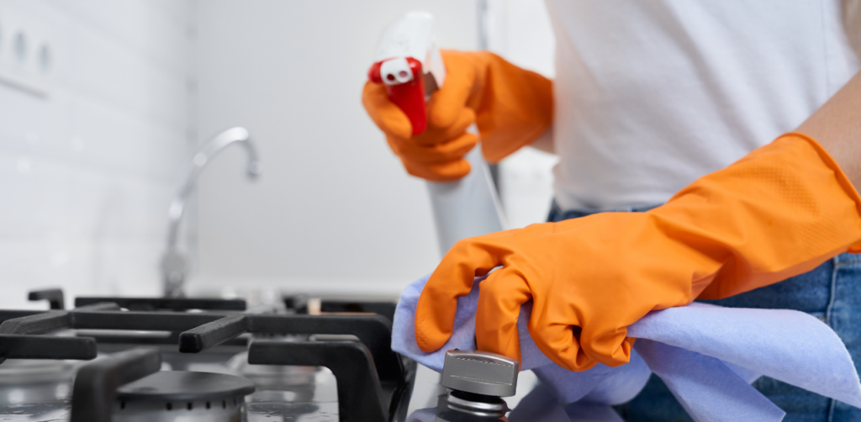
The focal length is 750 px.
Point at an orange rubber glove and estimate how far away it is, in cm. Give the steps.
Position in the image: (463, 106)
Edges: (386, 137), (551, 91)
Apparent span = sqrt((551 - 386)^2 + (137 - 91)^2) = 171 px
Physical span ≈ 16.9 cm
Depth = focal length * physical span / apparent span = 750 * 16.9 / 171 = 74.1 cm
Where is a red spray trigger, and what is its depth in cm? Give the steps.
Position in the image: (403, 87)
Edges: (387, 59), (425, 127)
Apparent span = sqrt((425 - 387)^2 + (127 - 59)^2) = 78 px
Physical span ≈ 6.4 cm
Depth = focal length * physical span / apparent span = 750 * 6.4 / 78 = 61.5 cm
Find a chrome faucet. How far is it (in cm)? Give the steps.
Position in the image: (182, 194)
Edges: (165, 295), (237, 127)
Apparent span = sqrt((237 - 165)^2 + (295 - 127)^2) = 183 px
Physical span ≈ 27.9 cm
Depth = focal length * physical span / apparent span = 750 * 27.9 / 183 = 114.3 cm
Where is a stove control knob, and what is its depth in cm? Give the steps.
Position in the image: (480, 373)
Edges: (442, 366), (516, 378)
Apparent span = sqrt((516 - 442)^2 + (378 - 366)^2) = 75 px
Physical span ≈ 4.1 cm
Depth = focal length * physical span / apparent span = 750 * 4.1 / 75 = 41.0 cm
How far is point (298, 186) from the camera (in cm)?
145.2
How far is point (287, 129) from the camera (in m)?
1.454
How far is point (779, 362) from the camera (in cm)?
42.9
